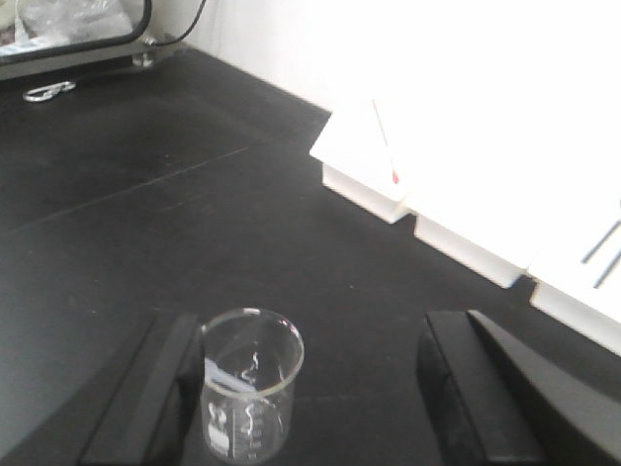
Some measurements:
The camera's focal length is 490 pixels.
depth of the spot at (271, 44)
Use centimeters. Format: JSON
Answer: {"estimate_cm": 97.9}
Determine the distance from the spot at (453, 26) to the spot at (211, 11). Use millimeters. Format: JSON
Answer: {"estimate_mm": 590}
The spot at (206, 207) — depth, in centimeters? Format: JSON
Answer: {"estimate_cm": 67.4}
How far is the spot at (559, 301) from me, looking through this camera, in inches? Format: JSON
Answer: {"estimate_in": 20.6}
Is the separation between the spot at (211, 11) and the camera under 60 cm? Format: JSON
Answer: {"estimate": false}
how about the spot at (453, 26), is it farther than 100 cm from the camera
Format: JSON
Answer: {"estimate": false}
